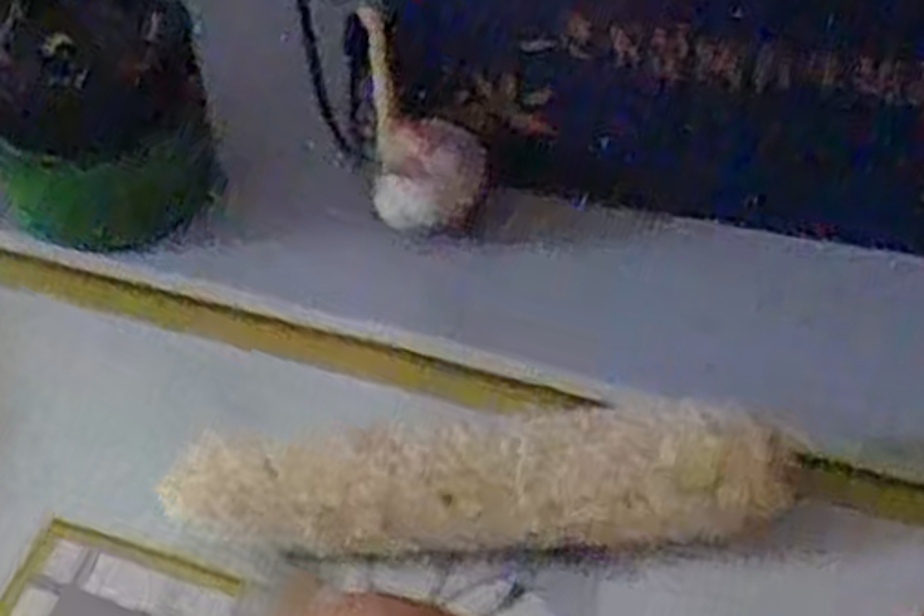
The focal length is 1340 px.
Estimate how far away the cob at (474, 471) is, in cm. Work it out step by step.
Edge pixels: (163, 503), (793, 467)
Actual size: about 16.1 cm
Apparent size = sqrt((793 - 163)^2 + (503 - 467)^2) = 631 px
Depth = focal length * actual size / apparent size = 1340 * 16.1 / 631 = 34.2 cm
